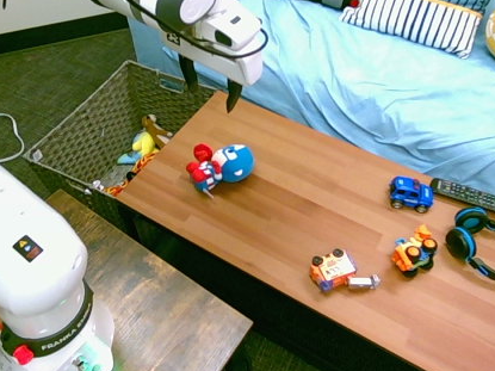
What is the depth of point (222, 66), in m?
0.785
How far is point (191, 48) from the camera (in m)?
0.805
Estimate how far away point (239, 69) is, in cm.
76.5
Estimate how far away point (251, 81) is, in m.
0.767
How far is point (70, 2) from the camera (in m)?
0.446
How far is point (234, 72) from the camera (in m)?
0.776
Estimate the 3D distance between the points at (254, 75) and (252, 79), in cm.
0.7
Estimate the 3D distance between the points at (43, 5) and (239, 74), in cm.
39.1
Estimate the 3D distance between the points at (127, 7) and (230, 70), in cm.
21.5
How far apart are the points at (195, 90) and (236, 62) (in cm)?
17.8
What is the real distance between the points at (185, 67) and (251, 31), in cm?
18.6
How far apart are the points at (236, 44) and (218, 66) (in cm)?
8.7
